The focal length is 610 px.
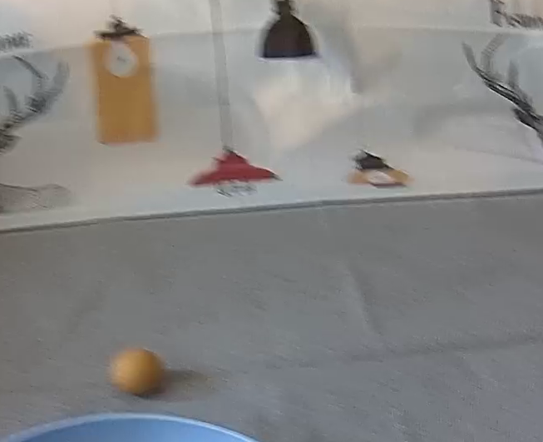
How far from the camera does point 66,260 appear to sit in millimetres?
470

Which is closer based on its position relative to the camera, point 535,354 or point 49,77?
point 535,354

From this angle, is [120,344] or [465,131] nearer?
[120,344]

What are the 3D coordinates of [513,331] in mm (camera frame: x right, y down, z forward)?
(161, 67, 387)

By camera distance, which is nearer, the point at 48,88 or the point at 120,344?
the point at 120,344

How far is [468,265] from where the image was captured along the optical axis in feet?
1.506

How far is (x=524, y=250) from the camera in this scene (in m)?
0.479

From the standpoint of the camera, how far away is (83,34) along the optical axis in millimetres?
593

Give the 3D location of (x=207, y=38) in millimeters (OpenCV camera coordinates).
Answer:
(-59, -184, 609)

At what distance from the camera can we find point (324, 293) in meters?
0.427

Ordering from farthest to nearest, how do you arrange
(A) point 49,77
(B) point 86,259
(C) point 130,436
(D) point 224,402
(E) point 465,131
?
1. (E) point 465,131
2. (A) point 49,77
3. (B) point 86,259
4. (D) point 224,402
5. (C) point 130,436

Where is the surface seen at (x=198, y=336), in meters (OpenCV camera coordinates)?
(-0.045, 0.072, 0.384)

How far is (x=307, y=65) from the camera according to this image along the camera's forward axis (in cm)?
62.5

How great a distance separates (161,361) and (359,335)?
0.407ft

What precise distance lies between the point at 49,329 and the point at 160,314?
2.97 inches

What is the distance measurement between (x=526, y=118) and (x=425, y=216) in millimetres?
241

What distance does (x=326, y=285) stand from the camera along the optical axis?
43.5 centimetres

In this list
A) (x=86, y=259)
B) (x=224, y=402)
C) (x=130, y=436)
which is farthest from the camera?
(x=86, y=259)

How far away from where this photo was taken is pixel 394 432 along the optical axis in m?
0.311

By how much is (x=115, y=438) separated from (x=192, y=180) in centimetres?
34.3

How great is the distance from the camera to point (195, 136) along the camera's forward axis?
2.038ft

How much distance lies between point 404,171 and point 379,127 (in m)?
0.069

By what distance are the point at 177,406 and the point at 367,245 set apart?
214 millimetres
